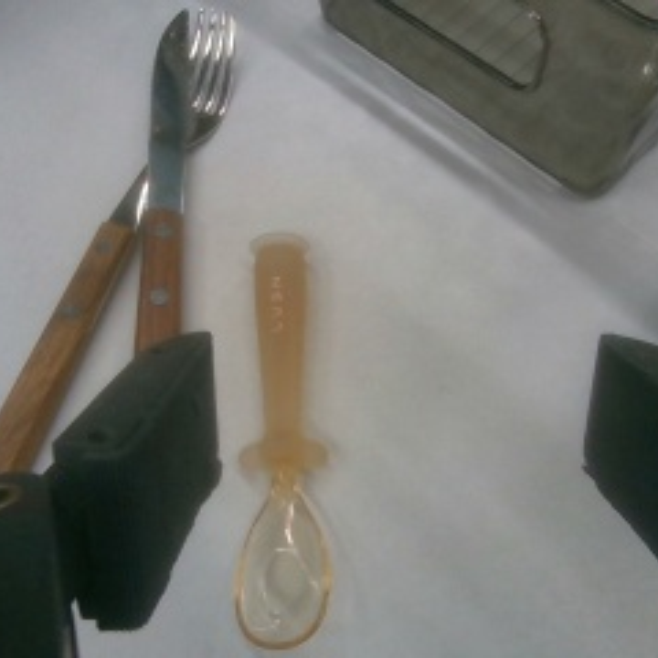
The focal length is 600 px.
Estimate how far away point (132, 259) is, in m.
0.224
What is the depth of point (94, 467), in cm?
6.6
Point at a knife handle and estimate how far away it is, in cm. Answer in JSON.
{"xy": [6, 453], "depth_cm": 19.0}
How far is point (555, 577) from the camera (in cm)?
17.2
